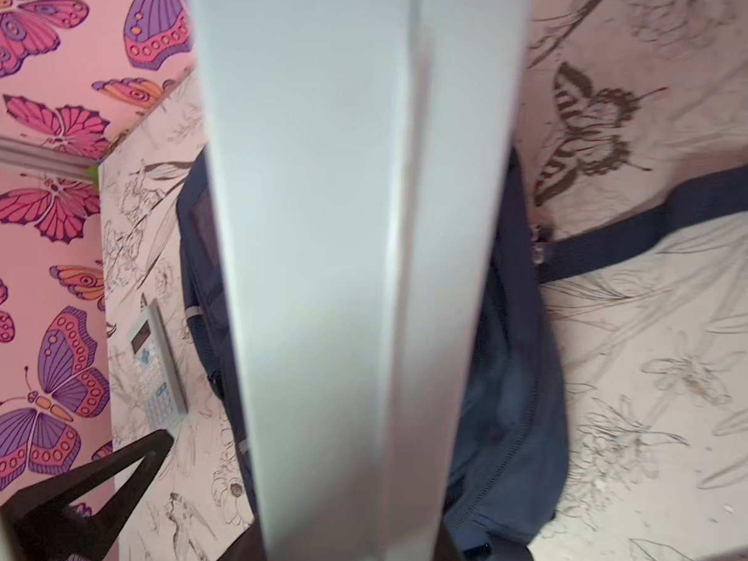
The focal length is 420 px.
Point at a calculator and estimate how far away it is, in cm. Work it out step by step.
Location: (163, 398)
Edge pixels: (139, 320), (171, 432)
Size in pixels = √((171 - 139)² + (432 - 320)²) = 116 px
Physical size ≈ 16.2 cm
Depth = focal length · physical size / size in pixels = 420 · 16.2 / 116 = 58.7 cm
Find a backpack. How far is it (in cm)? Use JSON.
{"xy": [506, 481], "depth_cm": 24.1}
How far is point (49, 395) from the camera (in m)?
0.700
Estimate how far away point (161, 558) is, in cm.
58.1
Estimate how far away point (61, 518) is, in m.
0.221
